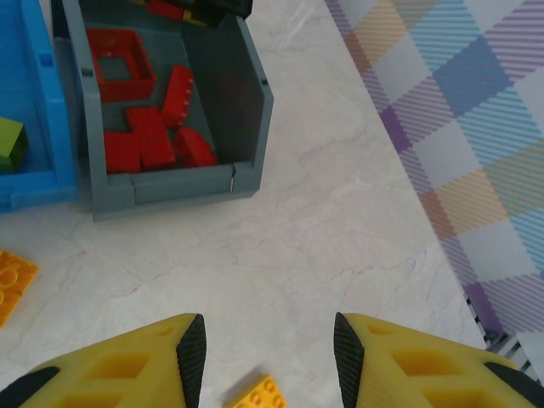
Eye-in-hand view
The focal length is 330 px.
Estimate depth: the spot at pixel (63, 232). 283 mm from the camera.
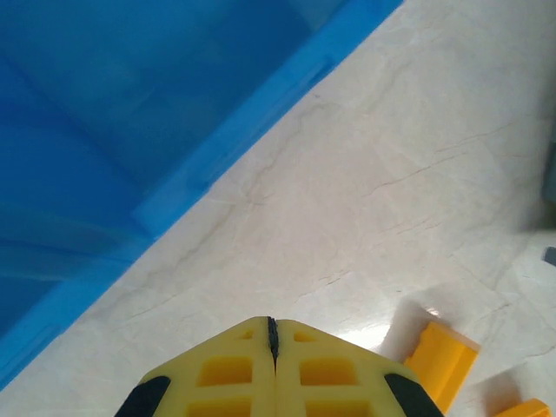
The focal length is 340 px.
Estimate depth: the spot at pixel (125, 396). 200 mm from the camera.
